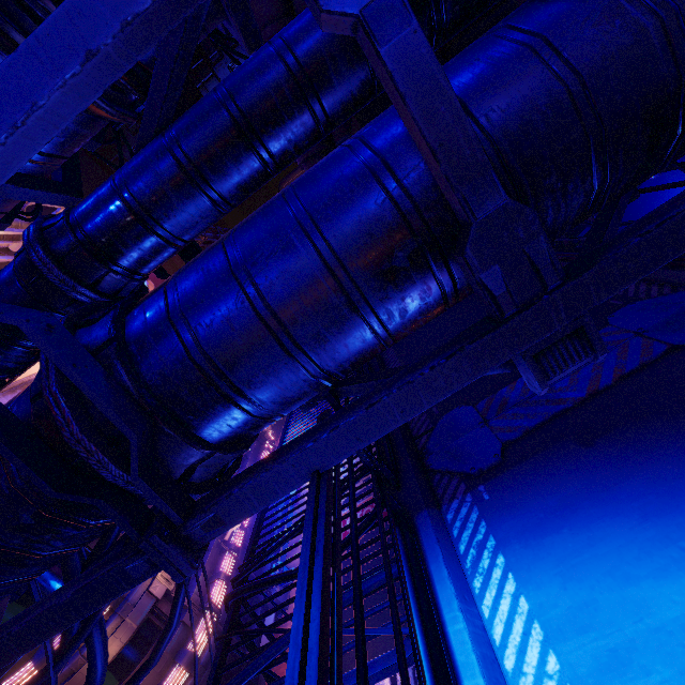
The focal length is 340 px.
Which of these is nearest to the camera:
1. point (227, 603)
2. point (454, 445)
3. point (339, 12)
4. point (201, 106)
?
point (339, 12)

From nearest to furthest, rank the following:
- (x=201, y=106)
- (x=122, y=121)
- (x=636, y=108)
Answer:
(x=636, y=108) < (x=201, y=106) < (x=122, y=121)

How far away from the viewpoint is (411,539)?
2.68 m

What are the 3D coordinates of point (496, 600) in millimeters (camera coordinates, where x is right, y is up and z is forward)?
(980, -1649, 2186)

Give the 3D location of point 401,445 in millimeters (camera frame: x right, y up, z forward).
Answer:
(678, -1179, 3908)

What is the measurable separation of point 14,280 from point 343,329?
8.65ft

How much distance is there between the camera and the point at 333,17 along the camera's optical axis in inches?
55.6

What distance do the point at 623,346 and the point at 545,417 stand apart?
1085 millimetres

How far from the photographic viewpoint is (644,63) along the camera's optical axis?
1670mm

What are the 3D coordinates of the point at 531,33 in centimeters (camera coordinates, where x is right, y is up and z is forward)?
(98, 161, 178)

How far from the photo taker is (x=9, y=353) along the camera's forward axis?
2.88 meters

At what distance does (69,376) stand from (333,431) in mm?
1422

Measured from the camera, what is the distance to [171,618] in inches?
153

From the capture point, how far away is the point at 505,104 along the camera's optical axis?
1.75m

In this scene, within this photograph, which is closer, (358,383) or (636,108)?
(636,108)

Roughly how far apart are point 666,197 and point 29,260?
19.4m

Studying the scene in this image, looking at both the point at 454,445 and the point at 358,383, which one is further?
the point at 454,445

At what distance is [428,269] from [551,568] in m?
2.02

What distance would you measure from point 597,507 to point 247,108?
11.7 ft

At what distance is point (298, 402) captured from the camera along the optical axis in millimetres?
2445

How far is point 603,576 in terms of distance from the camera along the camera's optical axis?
6.45 ft

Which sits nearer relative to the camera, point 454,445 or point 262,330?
point 262,330

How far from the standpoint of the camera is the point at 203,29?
2.42m
